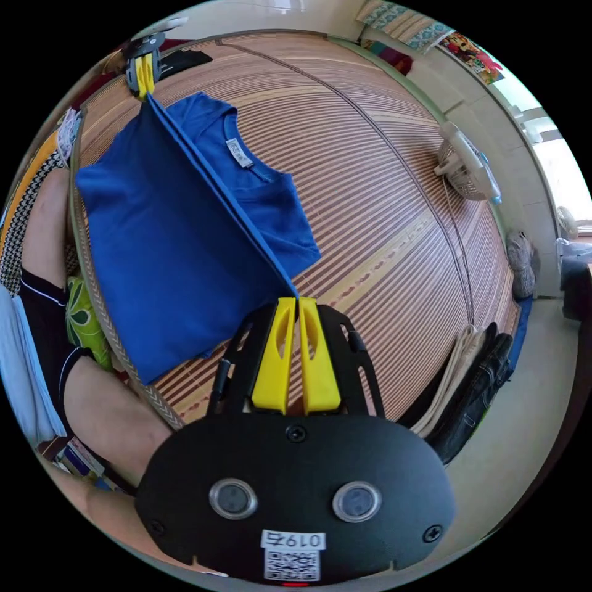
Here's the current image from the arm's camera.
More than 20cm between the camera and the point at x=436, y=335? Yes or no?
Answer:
yes
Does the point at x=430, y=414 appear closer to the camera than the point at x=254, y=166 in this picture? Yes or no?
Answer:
no
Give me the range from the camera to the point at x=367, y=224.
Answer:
About 34.4cm.
